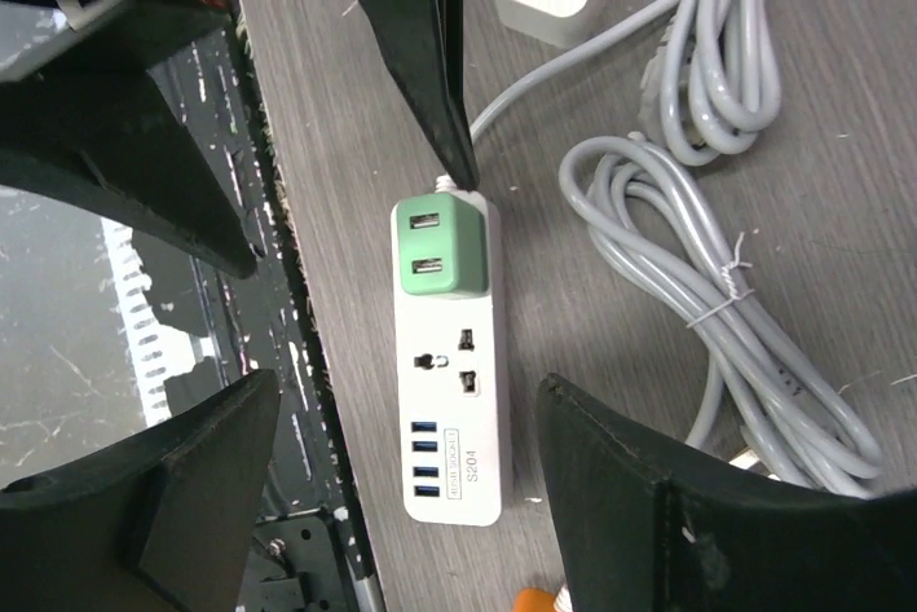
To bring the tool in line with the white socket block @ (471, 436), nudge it right.
